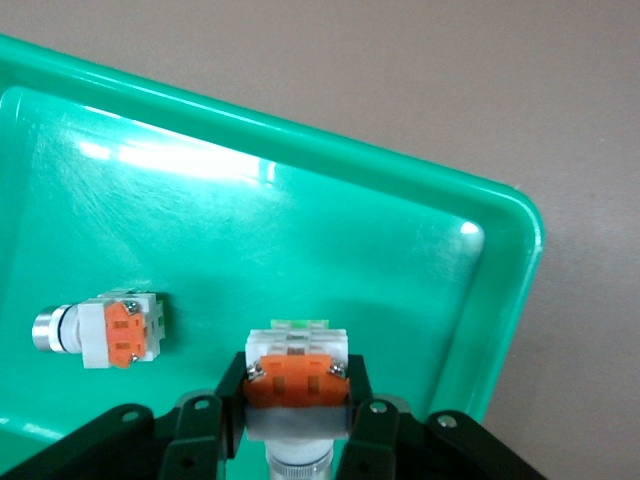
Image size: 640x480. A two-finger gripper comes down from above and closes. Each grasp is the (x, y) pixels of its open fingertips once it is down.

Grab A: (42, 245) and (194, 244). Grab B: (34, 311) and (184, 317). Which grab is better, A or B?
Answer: B

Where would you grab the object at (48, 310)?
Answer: [[105, 274], [113, 369]]

